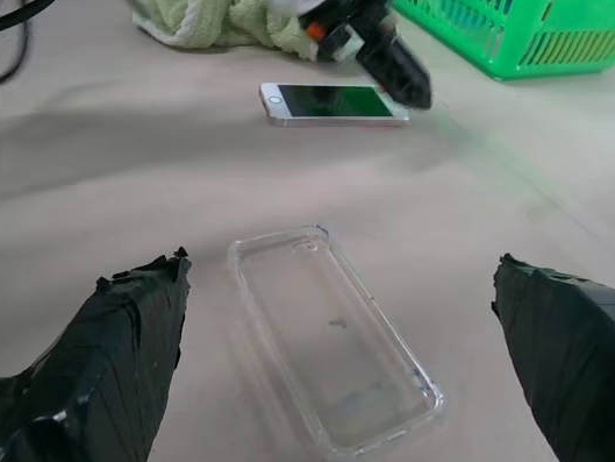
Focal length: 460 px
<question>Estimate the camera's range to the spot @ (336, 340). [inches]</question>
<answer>8.5</answer>
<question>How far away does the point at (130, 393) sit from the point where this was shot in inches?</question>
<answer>2.6</answer>
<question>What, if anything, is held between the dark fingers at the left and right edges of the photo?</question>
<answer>Nothing at all</answer>
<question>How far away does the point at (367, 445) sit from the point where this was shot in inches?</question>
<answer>7.1</answer>
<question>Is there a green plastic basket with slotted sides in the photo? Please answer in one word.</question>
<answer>Yes</answer>
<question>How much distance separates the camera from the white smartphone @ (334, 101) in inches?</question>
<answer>14.4</answer>
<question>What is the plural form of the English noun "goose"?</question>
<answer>The plural form of "goose" is "geese".</answer>
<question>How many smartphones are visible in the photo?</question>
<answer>There is one smartphone visible in the photo.</answer>
